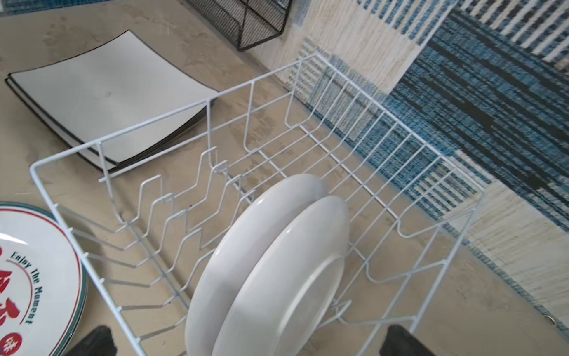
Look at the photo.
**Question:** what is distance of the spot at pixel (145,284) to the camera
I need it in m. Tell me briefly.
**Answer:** Roughly 0.306 metres from the viewpoint.

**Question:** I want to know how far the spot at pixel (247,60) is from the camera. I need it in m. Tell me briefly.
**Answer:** Looks like 0.637 metres.

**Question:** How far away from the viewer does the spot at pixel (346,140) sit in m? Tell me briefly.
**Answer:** Looks like 0.616 metres.

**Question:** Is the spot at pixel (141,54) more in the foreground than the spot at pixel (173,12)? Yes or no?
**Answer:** yes

